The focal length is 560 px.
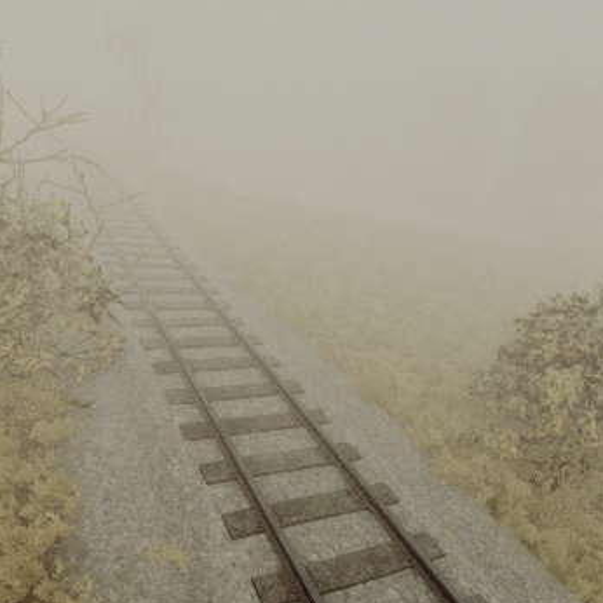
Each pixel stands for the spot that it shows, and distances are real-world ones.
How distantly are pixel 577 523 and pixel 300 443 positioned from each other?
4.55 metres

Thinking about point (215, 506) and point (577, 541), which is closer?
point (215, 506)

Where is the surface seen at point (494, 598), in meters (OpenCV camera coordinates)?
(2.30, 3.52, 6.59)

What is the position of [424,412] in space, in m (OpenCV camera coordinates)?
(2.59, 2.29, 11.56)

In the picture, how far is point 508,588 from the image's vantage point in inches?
275

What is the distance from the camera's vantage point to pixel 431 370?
13427mm

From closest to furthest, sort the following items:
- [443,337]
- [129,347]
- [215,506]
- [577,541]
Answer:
[215,506] < [577,541] < [129,347] < [443,337]

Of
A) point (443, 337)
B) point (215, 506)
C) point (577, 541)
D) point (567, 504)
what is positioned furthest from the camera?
point (443, 337)

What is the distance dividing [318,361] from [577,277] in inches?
800

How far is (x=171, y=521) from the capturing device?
7137mm

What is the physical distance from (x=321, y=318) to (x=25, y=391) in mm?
7854

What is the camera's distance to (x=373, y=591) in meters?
6.42

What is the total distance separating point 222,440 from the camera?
27.9ft

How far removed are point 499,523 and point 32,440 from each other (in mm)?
7169

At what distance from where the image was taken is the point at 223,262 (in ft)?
58.3

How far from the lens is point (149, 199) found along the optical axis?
81.8ft

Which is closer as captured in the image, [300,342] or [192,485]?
[192,485]

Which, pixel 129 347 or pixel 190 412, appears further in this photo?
pixel 129 347

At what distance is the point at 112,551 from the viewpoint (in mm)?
6592
